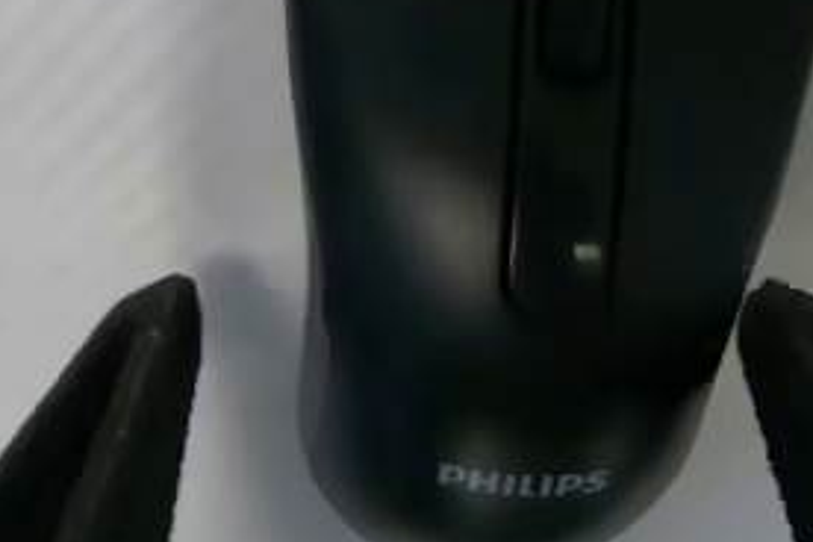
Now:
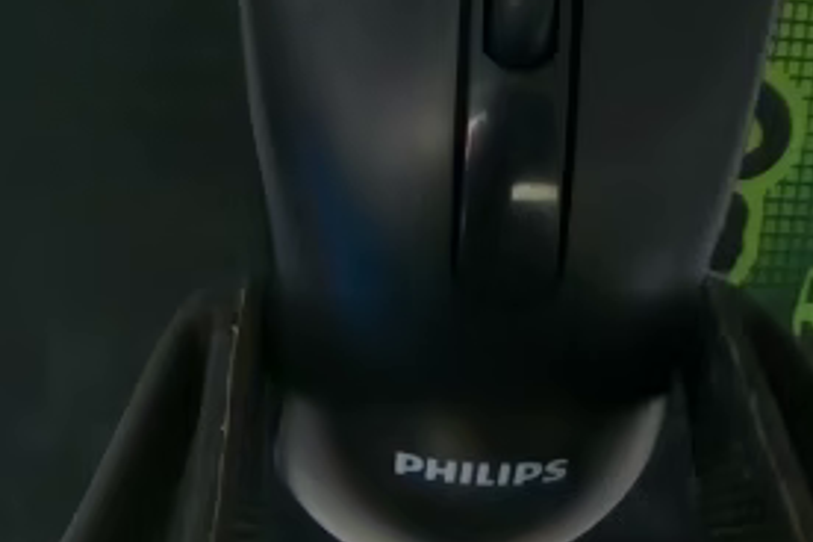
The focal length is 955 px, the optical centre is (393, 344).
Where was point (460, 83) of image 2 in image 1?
moved
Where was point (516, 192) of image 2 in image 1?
moved
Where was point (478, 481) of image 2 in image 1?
moved
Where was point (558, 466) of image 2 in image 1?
on the gripper
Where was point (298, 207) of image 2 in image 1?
on the gripper
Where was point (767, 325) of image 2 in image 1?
on the gripper
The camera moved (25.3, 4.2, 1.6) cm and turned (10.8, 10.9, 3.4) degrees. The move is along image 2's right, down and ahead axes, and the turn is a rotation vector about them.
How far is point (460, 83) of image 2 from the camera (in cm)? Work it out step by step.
In image 1: it moved, so can't triangulate
Estimated depth ≈ 9.4 cm
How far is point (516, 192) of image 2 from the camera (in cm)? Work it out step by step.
In image 1: it moved, so can't triangulate
Estimated depth ≈ 9.6 cm
